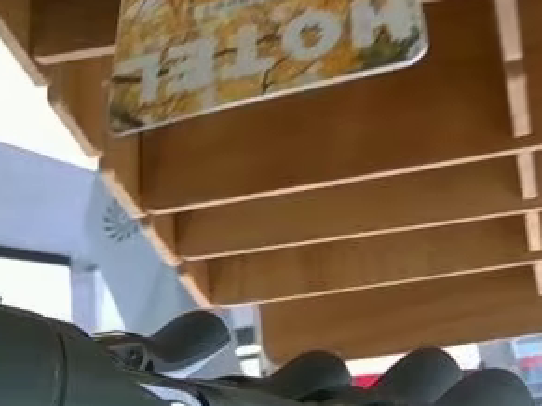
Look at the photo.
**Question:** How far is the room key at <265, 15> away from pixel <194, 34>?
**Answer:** approximately 1.3 centimeters

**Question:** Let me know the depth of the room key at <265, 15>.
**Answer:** approximately 13.8 centimeters

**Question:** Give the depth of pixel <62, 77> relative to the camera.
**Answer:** approximately 18.9 centimeters

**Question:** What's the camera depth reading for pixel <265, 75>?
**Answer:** approximately 13.1 centimeters

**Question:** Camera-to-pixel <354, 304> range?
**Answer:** approximately 27.6 centimeters

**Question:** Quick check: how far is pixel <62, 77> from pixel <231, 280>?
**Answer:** approximately 10.2 centimeters

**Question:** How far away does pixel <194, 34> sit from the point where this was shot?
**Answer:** approximately 14.1 centimeters

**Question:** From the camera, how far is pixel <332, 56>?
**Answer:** approximately 12.8 centimeters

